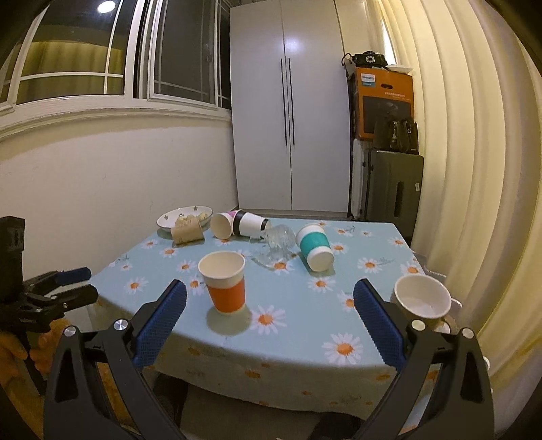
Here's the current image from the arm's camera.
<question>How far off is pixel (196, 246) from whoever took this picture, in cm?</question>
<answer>about 55.3 centimetres</answer>
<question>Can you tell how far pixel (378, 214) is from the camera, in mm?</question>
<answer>about 1199 millimetres</answer>
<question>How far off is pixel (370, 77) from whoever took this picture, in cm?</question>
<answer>about 102.1 centimetres</answer>
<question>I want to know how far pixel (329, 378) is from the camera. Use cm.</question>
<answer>about 22.7 centimetres</answer>
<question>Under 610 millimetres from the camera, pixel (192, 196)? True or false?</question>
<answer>false</answer>
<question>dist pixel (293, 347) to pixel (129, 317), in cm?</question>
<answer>about 31.5 centimetres</answer>
